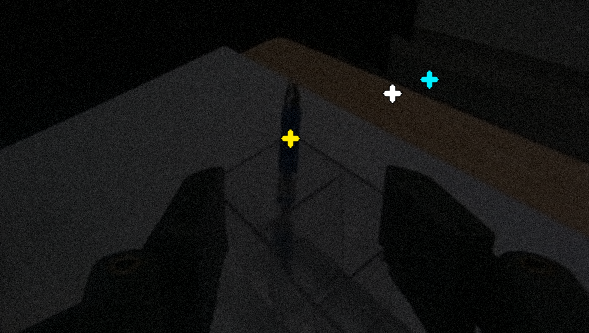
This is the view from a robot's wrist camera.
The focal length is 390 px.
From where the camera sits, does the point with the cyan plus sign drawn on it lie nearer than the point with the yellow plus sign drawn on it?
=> No
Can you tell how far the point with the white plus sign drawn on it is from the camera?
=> ~47.2 cm
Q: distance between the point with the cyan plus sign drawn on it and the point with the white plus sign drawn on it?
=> ~129.3 cm
